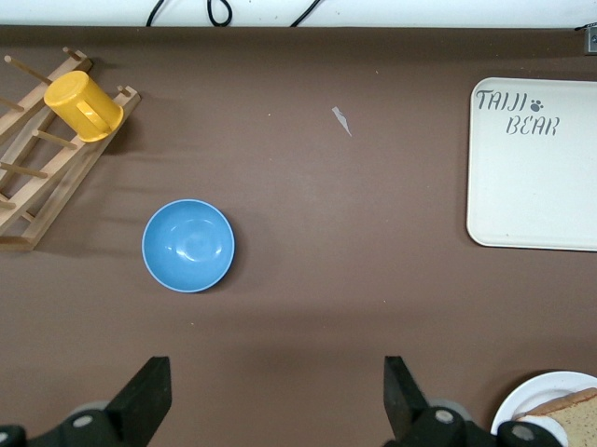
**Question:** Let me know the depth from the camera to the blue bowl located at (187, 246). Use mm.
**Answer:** Close to 558 millimetres.

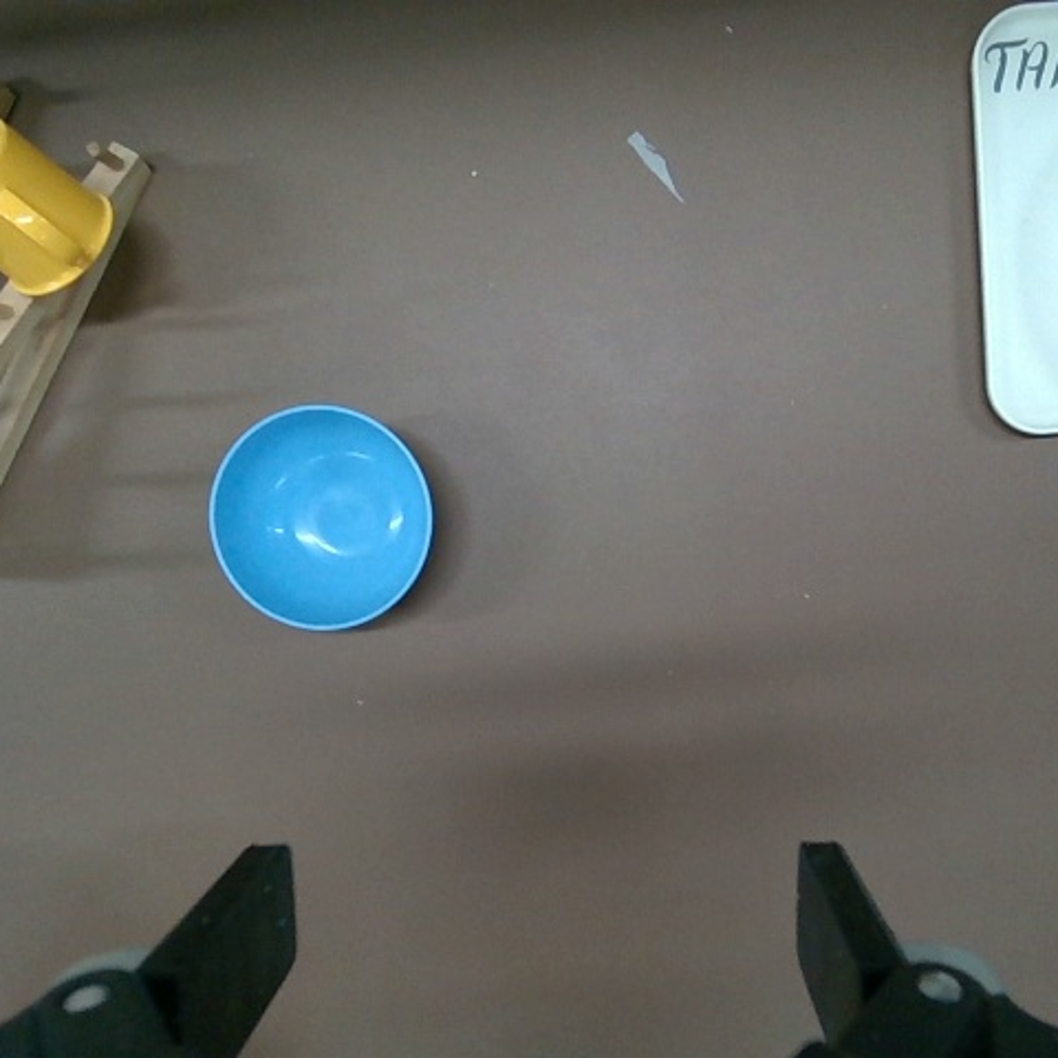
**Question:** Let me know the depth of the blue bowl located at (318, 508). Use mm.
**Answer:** Close to 547 millimetres.

